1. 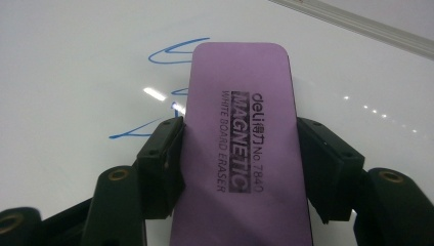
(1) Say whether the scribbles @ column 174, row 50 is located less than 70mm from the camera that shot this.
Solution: No.
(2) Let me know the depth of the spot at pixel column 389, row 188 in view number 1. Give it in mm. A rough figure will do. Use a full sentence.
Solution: The depth at the spot at pixel column 389, row 188 in view number 1 is 58mm.
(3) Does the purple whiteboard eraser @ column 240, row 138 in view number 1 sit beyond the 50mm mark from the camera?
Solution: Yes.
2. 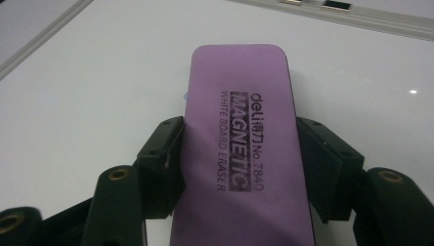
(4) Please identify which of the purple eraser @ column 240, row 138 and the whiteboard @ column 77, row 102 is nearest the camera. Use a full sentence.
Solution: Between the purple eraser @ column 240, row 138 and the whiteboard @ column 77, row 102, the one that comes first in depth is the purple eraser.
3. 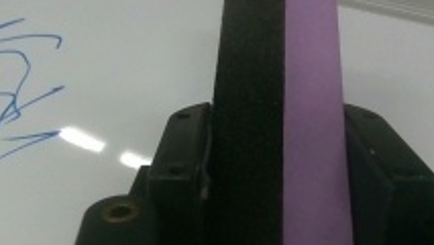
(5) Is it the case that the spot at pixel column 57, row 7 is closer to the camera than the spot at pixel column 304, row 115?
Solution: No.
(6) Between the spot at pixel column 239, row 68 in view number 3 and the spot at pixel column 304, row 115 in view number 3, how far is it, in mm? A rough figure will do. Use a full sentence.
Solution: Measured point to point, the spot at pixel column 304, row 115 in view number 3 and the spot at pixel column 239, row 68 in view number 3 are 19mm apart.
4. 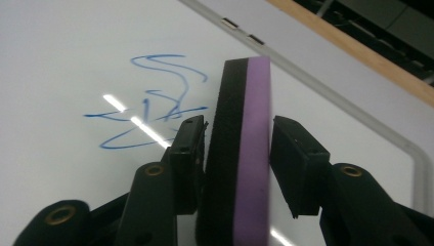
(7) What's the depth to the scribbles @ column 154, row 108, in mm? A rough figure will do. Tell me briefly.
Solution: The scribbles @ column 154, row 108 are at a depth of 161mm.
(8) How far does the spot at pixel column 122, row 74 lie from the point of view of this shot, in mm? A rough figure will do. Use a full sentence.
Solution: The spot at pixel column 122, row 74 sits 170mm from the camera.
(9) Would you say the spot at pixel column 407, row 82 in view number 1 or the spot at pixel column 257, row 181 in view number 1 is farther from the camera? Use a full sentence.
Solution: For the spot at pixel column 407, row 82 in view number 1 versus the spot at pixel column 257, row 181 in view number 1, the deeper object is the spot at pixel column 407, row 82 in view number 1.
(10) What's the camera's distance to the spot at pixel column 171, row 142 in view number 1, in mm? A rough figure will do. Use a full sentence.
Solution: The distance between the lens and the spot at pixel column 171, row 142 in view number 1 is 76mm.
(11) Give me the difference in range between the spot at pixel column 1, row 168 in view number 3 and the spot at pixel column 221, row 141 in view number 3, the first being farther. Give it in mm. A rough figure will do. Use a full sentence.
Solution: Along the optical axis, the spot at pixel column 1, row 168 in view number 3 is offset behind the spot at pixel column 221, row 141 in view number 3 by 92mm.
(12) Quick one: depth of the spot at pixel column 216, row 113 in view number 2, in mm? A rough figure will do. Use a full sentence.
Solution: The spot at pixel column 216, row 113 in view number 2 has a depth from the camera of 89mm.
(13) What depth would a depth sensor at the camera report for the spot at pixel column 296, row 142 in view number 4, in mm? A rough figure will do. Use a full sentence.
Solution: The depth of the spot at pixel column 296, row 142 in view number 4 is 78mm.
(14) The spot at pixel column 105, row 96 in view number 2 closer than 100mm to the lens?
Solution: No.
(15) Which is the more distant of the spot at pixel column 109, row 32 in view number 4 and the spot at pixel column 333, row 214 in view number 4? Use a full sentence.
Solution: Of the spot at pixel column 109, row 32 in view number 4 and the spot at pixel column 333, row 214 in view number 4, the one sitting further away is the spot at pixel column 109, row 32 in view number 4.
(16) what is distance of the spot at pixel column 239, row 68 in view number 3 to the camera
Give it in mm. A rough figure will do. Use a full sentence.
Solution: The spot at pixel column 239, row 68 in view number 3 sits 101mm from the camera.
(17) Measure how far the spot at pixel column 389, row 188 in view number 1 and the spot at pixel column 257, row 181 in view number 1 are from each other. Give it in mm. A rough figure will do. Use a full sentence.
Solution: Between the spot at pixel column 389, row 188 in view number 1 and the spot at pixel column 257, row 181 in view number 1, the distance is 37mm.
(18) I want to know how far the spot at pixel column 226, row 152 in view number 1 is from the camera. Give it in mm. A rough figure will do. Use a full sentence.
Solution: The depth at the spot at pixel column 226, row 152 in view number 1 is 82mm.
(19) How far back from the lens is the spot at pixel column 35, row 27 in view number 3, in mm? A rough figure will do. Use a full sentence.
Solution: In camera coordinates, the spot at pixel column 35, row 27 in view number 3 has a depth of 229mm.
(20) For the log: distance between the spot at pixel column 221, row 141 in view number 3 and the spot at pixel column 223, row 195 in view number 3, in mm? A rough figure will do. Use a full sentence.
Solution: The vector from the spot at pixel column 221, row 141 in view number 3 to the spot at pixel column 223, row 195 in view number 3 has a length of 12mm.
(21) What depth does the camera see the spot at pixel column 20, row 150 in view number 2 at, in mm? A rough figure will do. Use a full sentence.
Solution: Seen from the camera, the spot at pixel column 20, row 150 in view number 2 lies at a depth of 162mm.
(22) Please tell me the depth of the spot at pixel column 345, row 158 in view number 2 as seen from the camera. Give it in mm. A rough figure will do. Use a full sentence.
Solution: The camera is separated from the spot at pixel column 345, row 158 in view number 2 by 61mm.
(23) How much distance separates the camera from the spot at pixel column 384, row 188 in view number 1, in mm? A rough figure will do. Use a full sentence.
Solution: The picture puts the spot at pixel column 384, row 188 in view number 1 at a depth of 58mm.
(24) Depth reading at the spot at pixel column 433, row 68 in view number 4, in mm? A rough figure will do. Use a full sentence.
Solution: Looking through the camera, the spot at pixel column 433, row 68 in view number 4 is about 1268mm away.
